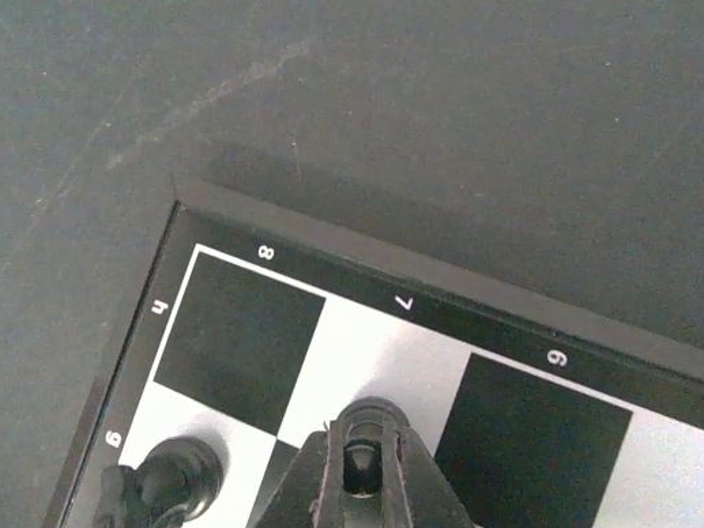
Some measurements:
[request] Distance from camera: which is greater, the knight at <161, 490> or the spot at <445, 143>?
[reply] Ranking the knight at <161, 490> and the spot at <445, 143> by depth, the farther comes out as the spot at <445, 143>.
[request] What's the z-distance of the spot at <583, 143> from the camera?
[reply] The distance from the camera to the spot at <583, 143> comes out to 121 mm.
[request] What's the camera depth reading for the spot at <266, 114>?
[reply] Relative to the camera, the spot at <266, 114> sits at a depth of 137 mm.
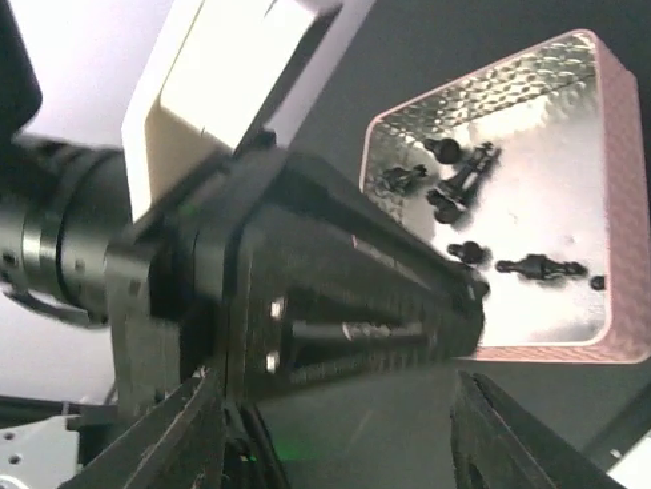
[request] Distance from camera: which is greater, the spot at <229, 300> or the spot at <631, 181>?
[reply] Ranking the spot at <229, 300> and the spot at <631, 181> by depth, the farther comes out as the spot at <631, 181>.
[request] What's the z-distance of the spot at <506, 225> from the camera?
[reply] The distance from the camera to the spot at <506, 225> comes out to 333 mm.
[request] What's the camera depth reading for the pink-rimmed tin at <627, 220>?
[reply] Relative to the camera, the pink-rimmed tin at <627, 220> sits at a depth of 250 mm.
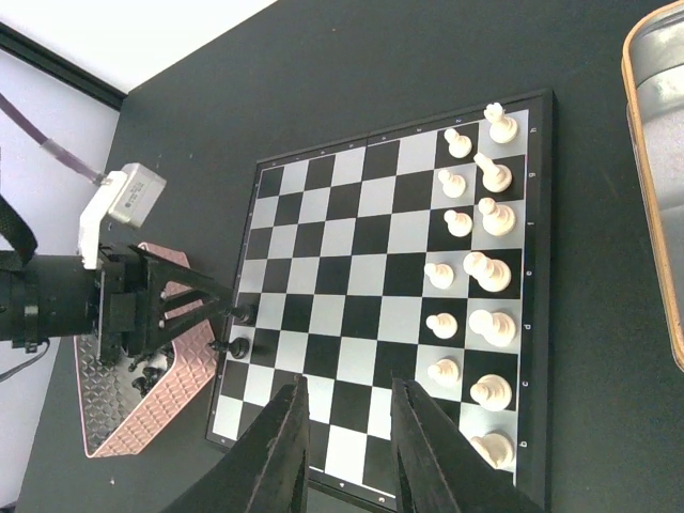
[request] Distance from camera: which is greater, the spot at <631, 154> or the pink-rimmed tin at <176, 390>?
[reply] Ranking the spot at <631, 154> and the pink-rimmed tin at <176, 390> by depth, the farther comes out as the pink-rimmed tin at <176, 390>.
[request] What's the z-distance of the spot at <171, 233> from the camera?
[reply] The distance from the camera to the spot at <171, 233> comes out to 535 mm.
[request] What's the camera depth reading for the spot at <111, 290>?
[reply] Relative to the camera, the spot at <111, 290> sits at a depth of 266 mm.
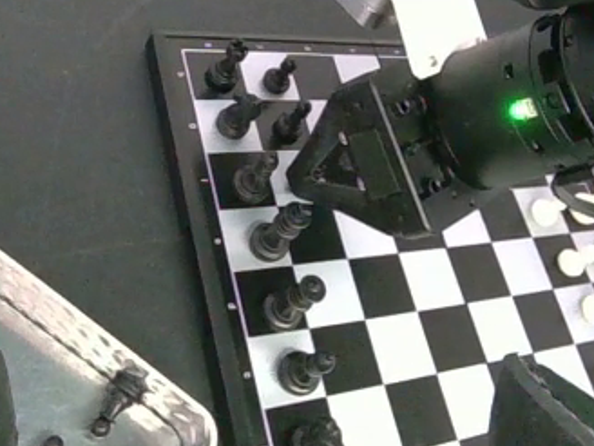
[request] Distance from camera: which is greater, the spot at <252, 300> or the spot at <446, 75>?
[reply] Ranking the spot at <252, 300> and the spot at <446, 75> by depth, the farther comes out as the spot at <252, 300>.
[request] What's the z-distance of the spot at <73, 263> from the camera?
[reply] The distance from the camera to the spot at <73, 263> comes out to 323 mm.
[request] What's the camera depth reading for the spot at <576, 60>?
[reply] Relative to the camera, the spot at <576, 60> sits at a depth of 230 mm.
